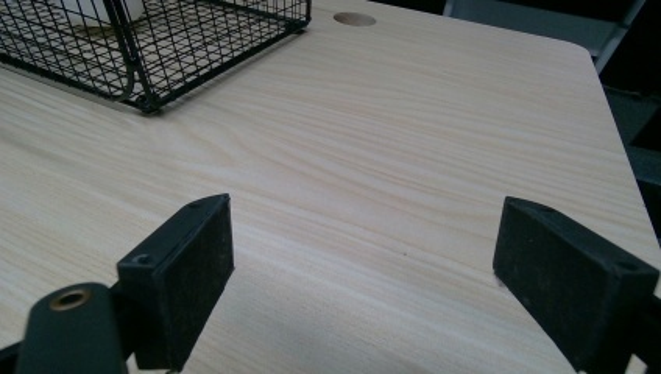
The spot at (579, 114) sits 10 inches from the camera.
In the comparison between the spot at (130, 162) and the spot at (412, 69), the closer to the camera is the spot at (130, 162).
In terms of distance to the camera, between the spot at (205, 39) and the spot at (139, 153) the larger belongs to the spot at (205, 39).
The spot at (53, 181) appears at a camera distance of 7 inches.
